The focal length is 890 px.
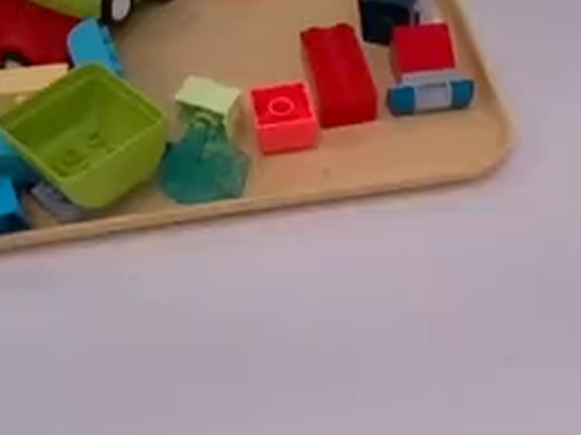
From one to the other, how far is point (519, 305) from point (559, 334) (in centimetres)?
2.4

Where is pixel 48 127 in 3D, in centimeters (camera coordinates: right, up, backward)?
(-12.4, 4.6, -47.1)

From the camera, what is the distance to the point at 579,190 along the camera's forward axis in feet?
1.529

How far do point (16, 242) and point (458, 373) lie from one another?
0.743ft

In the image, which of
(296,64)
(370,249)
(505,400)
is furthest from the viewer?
(296,64)

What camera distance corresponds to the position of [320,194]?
464 millimetres

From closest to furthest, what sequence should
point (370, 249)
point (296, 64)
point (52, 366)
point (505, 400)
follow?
point (505, 400)
point (52, 366)
point (370, 249)
point (296, 64)

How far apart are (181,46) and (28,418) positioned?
0.835 feet

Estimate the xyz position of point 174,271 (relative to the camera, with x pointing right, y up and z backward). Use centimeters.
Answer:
(-5.7, -2.7, -44.7)

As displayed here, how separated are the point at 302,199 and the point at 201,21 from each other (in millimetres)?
167

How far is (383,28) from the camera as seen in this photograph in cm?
53.5

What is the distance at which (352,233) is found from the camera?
455 mm

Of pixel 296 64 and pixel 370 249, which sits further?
pixel 296 64

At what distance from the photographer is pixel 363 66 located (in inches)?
19.92

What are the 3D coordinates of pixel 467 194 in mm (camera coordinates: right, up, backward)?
(95, 12, -468)

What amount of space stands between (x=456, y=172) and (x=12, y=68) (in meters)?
0.261

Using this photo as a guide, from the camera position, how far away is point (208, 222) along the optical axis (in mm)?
467

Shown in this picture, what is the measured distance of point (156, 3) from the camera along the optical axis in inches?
23.04

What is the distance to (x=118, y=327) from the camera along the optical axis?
426 millimetres

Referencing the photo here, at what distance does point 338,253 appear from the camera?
0.448m

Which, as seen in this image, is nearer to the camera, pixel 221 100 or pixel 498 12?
pixel 221 100

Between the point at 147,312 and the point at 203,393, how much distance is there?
55 mm

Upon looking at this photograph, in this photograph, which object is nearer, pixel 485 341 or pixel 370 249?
pixel 485 341
